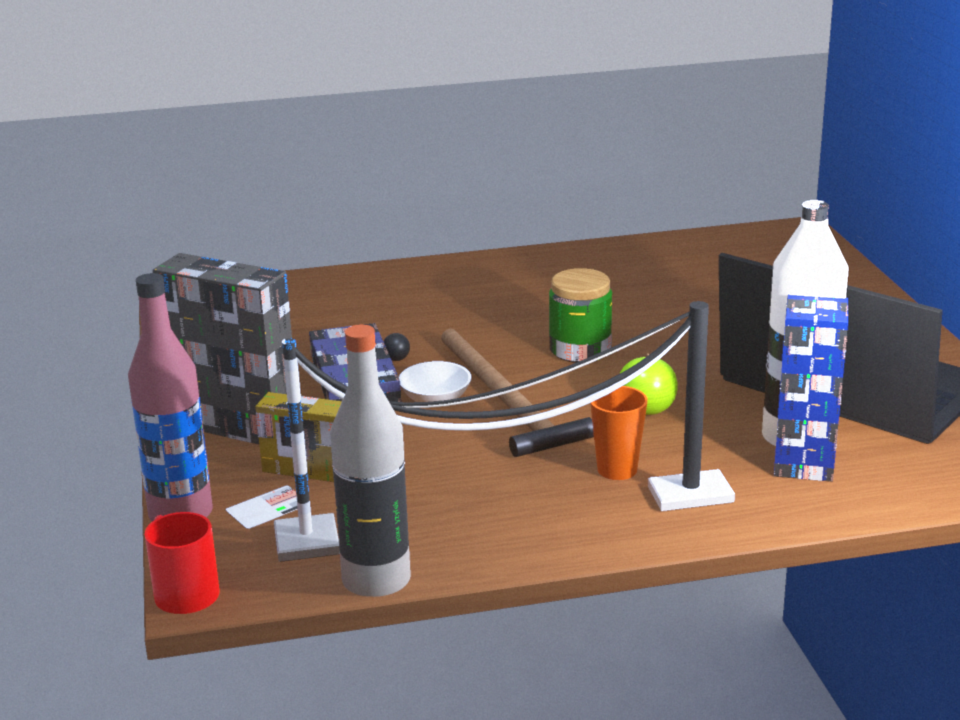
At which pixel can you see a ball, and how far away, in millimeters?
[397,346], 2114 millimeters

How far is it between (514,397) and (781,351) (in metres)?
0.356

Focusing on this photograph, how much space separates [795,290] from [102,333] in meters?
2.845

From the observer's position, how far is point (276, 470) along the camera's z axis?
73.50 inches

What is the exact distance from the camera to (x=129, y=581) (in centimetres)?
317.0

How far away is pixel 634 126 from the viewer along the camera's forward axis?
5779 millimetres

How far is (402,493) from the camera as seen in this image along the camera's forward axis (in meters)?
1.604

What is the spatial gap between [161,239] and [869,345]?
3.372 metres

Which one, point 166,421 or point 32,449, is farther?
point 32,449

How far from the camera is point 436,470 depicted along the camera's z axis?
1.869m

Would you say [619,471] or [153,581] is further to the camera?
[619,471]

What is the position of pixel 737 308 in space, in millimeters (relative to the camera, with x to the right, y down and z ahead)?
(338, -68, 1984)

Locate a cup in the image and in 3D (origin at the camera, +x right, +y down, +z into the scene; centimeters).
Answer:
(618, 431), at (16.5, 8.5, 179.8)

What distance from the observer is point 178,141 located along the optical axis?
5.752m

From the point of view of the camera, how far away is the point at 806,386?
177.3cm

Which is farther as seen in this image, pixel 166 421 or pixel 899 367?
pixel 899 367

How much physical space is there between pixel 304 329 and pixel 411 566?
25.40 inches

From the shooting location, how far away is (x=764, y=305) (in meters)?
1.953

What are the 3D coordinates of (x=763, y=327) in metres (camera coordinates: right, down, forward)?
(0.370, -0.042, 1.971)
